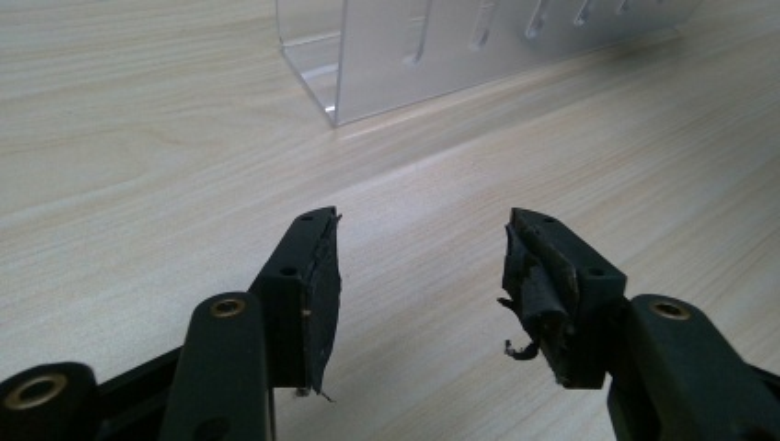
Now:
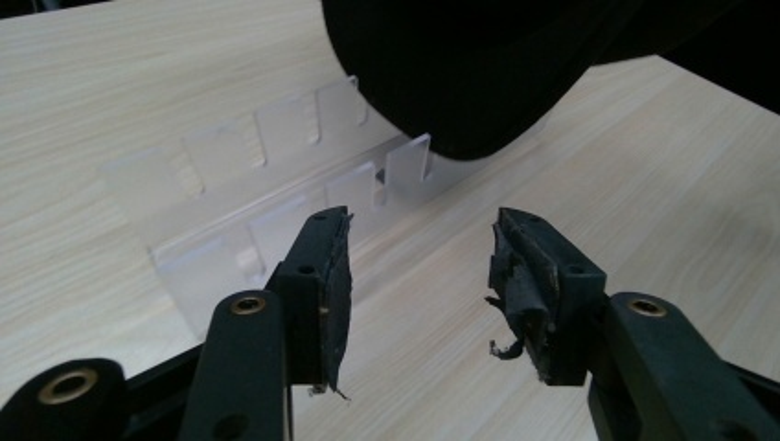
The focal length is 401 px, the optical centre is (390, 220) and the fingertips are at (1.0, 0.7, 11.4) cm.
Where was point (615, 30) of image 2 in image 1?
out of view
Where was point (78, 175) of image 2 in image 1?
out of view
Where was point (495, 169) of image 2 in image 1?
[633, 49]
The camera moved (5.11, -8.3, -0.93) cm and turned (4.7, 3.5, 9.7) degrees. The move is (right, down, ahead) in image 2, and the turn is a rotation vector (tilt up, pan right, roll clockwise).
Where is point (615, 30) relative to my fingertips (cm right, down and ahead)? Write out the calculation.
Match in image 1: out of view, so can't triangulate
Depth by eye ≈ 13.9 cm
Right of the camera ≈ 7.9 cm
Down from the camera ≈ -6.7 cm
From the fingertips = (right, down, depth) − fingertips = (7.9, -6.7, 13.9) − (1.0, 0.7, 11.4) = (6.9, -7.4, 2.5) cm
Would closing now pinch that exact spot? no
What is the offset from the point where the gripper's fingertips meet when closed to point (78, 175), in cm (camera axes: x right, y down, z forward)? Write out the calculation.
Match in image 1: out of view, so can't triangulate
Depth by eye ≈ 25.6 cm
Right of the camera ≈ -20.2 cm
Down from the camera ≈ -2.9 cm
From the fingertips = (right, down, depth) − fingertips = (-20.2, -2.9, 25.6) − (1.0, 0.7, 11.4) = (-21.2, -3.6, 14.2) cm
Would closing now pinch that exact spot? no
